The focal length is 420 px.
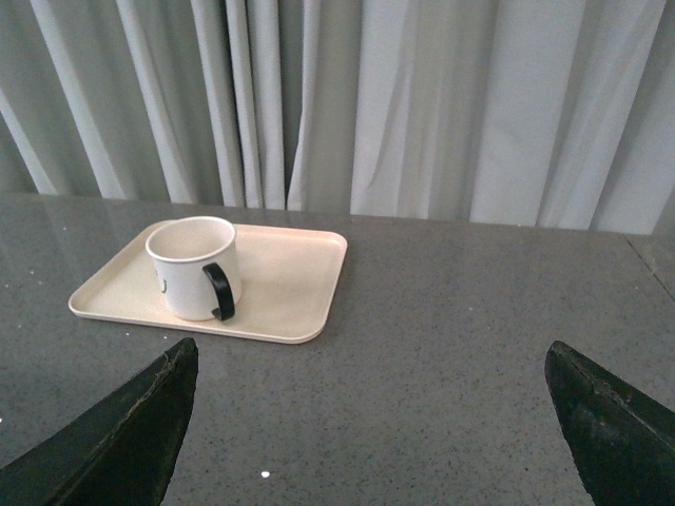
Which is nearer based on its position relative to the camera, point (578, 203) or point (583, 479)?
point (583, 479)

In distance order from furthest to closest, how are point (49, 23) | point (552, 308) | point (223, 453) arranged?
point (49, 23)
point (552, 308)
point (223, 453)

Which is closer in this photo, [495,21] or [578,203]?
[495,21]

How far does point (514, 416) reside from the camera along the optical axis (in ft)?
1.196

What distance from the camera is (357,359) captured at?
0.423 metres

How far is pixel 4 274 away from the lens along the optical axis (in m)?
0.552

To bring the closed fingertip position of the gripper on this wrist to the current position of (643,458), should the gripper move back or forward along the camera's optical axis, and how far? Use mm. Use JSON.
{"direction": "back", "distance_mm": 29}

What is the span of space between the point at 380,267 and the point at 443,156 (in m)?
0.199

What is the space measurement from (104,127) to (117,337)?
406 millimetres

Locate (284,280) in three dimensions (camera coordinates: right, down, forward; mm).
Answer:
(-68, 29, 537)

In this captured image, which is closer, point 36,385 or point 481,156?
point 36,385

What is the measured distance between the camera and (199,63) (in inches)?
24.09

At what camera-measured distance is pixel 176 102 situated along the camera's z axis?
2.139ft

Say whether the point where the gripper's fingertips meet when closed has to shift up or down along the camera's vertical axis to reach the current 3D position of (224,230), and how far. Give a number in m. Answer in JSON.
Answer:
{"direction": "up", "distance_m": 0.054}

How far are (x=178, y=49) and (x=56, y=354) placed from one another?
1.484ft

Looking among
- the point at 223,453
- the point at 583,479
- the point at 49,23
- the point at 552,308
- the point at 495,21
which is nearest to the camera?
the point at 583,479

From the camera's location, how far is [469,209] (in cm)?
66.6

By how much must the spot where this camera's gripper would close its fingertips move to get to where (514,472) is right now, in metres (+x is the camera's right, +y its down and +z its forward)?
(0.128, 0.144, 0.221)

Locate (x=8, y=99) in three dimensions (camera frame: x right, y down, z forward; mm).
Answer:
(-529, -255, 669)

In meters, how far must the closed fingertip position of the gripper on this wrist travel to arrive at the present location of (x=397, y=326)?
0.372

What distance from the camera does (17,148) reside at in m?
0.757

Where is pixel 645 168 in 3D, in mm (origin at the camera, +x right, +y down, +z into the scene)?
(420, -123, 567)

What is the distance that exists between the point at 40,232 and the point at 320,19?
52.9 centimetres

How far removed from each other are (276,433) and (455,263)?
13.23 inches

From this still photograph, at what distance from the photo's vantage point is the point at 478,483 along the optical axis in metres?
0.315

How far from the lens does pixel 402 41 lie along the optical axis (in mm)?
508

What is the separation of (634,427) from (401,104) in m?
0.541
